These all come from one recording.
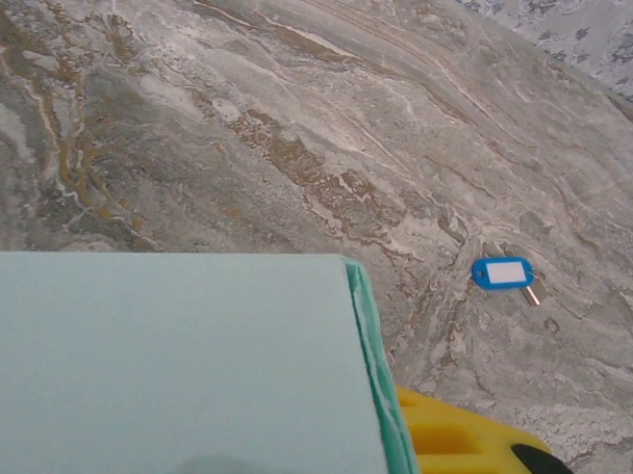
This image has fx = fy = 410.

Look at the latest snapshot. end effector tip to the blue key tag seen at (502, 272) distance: 0.223 meters.
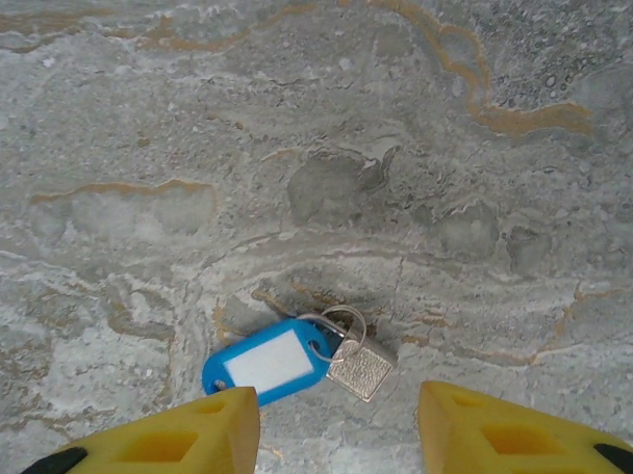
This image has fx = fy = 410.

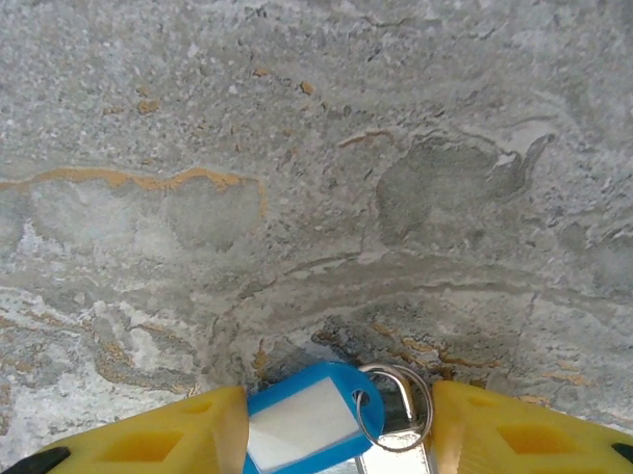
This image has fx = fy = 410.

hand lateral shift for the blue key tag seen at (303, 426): 0.008 meters to the left.
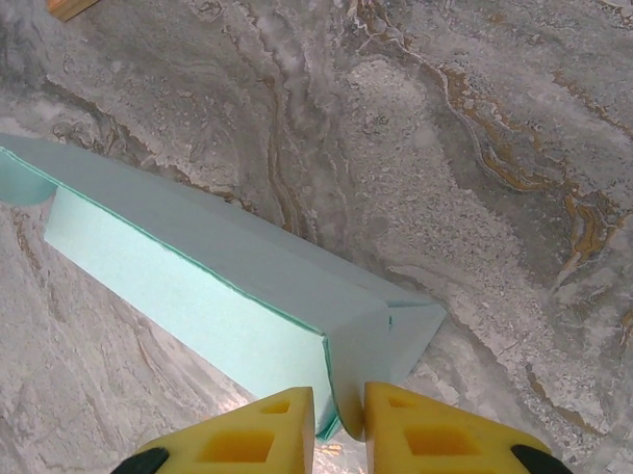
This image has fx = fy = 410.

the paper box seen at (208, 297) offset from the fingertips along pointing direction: 0.044 meters.
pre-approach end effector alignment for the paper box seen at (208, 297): 0.042 meters to the left, 0.002 meters up.
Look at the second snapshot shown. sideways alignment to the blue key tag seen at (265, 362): 0.022 meters to the left.
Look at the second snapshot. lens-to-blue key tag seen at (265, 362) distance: 0.128 meters.
